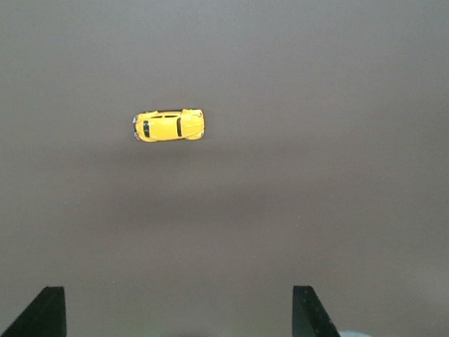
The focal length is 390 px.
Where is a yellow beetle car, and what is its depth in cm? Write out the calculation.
Pixel: (157, 126)
Edge pixels: (134, 127), (204, 123)
Size in the image = sqrt((204 - 134)**2 + (127 - 123)**2) = 70 px
Real size ~ 10.9 cm
Depth = focal length * real size / size in the image = 390 * 10.9 / 70 = 60.7 cm
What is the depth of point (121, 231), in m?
0.659
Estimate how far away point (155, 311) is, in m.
0.698
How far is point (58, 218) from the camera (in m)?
0.652
